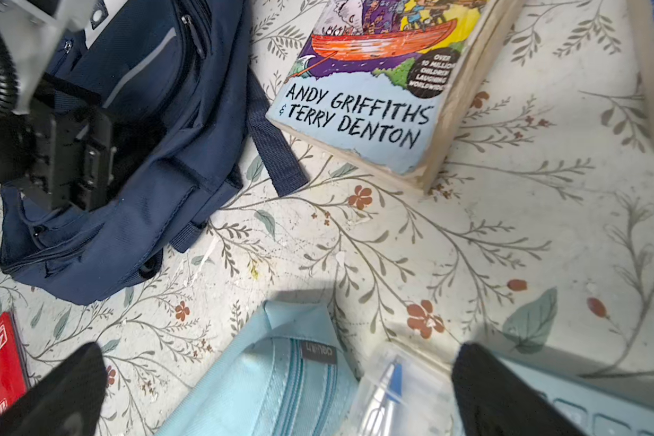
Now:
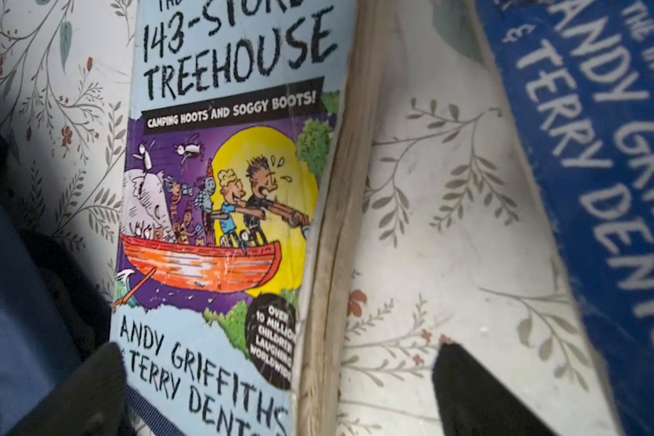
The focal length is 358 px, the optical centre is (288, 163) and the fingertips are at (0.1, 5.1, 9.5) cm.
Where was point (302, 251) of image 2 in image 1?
[475, 19]
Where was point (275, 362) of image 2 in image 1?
[430, 84]
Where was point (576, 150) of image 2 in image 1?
out of view
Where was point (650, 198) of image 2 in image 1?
out of view
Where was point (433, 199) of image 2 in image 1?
[559, 38]
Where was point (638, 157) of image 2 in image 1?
out of view
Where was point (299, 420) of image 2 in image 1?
[442, 113]
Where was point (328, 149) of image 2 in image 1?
out of view
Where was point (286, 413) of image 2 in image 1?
[432, 108]
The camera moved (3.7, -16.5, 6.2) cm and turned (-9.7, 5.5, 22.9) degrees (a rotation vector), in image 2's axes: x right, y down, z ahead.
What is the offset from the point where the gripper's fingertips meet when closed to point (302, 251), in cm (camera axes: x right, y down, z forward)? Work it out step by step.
In image 1: (475, 19)
Lens distortion: small
Without the rotation = (475, 19) rotated by (9.7, -5.5, -22.9) degrees = (364, -110)
Parallax in y = -110 - 251 = -361 px
Pixels from centre = -110 - 163 = -273 px
Depth = (focal length * move down - pixels from centre * move ahead) / parallax = (358 * (-16.5) - (-273) * 6.2) / (-361) = (-5907 - (-1692.6)) / (-361) = -4214.4 / (-361) = 11.7 cm
Right of the camera: about 0.5 cm
Down from the camera: about 2.7 cm
Offset = (right, down, depth) - fingertips = (0.5, 2.7, 11.7) - (0.1, 5.1, 9.5) = (0.4, -2.4, 2.2) cm
Would closing now pinch that exact spot? no
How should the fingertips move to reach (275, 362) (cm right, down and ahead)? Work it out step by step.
In image 1: (430, 84)
Lens distortion: small
Without the rotation = (430, 84) rotated by (9.7, -5.5, -22.9) degrees = (345, -23)
Parallax in y = -23 - 362 = -385 px
Pixels from centre = -23 - 163 = -186 px
Depth = (focal length * move down - pixels from centre * move ahead) / parallax = (358 * (-16.5) - (-186) * 6.2) / (-385) = (-5907 - (-1153.2)) / (-385) = -4753.8 / (-385) = 12.3 cm
Right of the camera: about -0.5 cm
Down from the camera: about 6.3 cm
Offset = (right, down, depth) - fingertips = (-0.5, 6.3, 12.3) - (0.1, 5.1, 9.5) = (-0.6, 1.2, 2.8) cm
Would closing now pinch that exact spot? no
